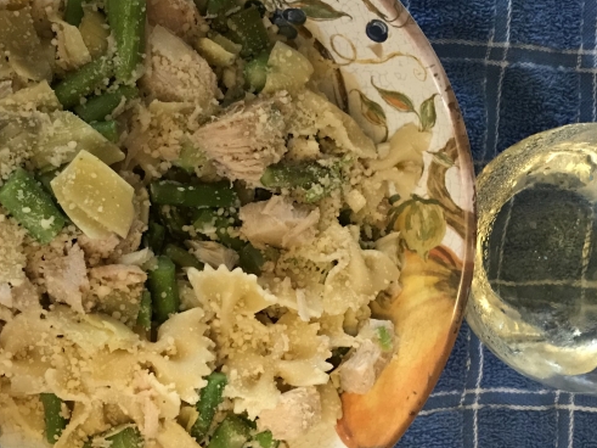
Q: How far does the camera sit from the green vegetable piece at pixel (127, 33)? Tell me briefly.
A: Maybe 412 mm.
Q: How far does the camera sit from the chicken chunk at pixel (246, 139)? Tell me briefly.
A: Maybe 420 mm.
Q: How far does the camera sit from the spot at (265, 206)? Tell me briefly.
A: Maybe 436 mm.
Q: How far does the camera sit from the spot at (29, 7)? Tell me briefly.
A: Maybe 408 mm.
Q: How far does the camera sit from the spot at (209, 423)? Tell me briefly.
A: Maybe 450 mm.
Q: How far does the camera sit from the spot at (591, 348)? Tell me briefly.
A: Maybe 456 mm.
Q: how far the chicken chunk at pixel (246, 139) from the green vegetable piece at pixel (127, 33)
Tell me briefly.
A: Around 57 mm.
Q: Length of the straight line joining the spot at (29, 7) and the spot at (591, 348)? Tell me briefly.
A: About 251 mm, straight-line.
